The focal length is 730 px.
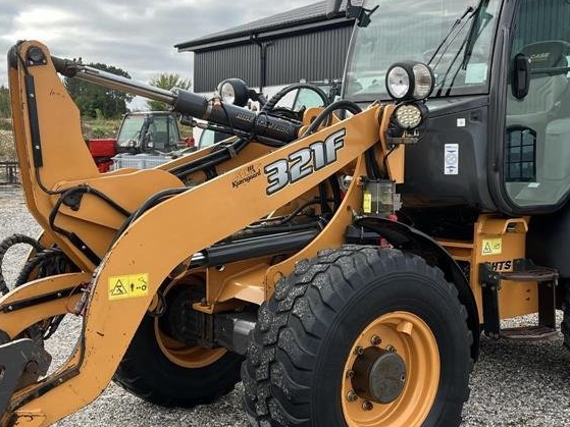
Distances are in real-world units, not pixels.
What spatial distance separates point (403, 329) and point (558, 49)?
80.1 inches

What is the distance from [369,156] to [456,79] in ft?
2.31

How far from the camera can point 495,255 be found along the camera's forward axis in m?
4.16

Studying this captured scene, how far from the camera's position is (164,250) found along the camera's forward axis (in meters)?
3.07

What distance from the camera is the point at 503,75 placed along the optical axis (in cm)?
384

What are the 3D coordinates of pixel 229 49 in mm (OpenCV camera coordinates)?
(-1845, -5519, 24594)

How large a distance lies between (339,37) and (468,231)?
16.4m

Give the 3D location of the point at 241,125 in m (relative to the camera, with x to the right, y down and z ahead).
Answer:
(-0.23, -0.47, 3.89)

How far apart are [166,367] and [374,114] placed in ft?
5.94

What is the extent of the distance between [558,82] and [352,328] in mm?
2176

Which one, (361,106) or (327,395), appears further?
(361,106)

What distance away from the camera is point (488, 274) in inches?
162

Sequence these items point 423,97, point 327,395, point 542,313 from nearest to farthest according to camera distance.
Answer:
point 327,395 < point 423,97 < point 542,313

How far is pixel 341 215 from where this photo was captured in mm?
3640

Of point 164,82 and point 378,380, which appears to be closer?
point 378,380

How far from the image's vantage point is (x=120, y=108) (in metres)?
34.9

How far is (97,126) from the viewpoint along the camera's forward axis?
40.3 metres

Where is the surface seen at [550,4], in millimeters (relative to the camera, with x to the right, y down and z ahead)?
(1505, -1186, 4115)

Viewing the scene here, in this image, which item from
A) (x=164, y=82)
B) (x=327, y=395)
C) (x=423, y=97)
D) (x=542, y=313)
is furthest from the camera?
(x=164, y=82)

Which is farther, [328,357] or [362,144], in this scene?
[362,144]

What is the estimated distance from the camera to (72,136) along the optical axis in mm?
3450

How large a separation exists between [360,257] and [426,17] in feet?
6.09

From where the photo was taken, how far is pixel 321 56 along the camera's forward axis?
20.6m
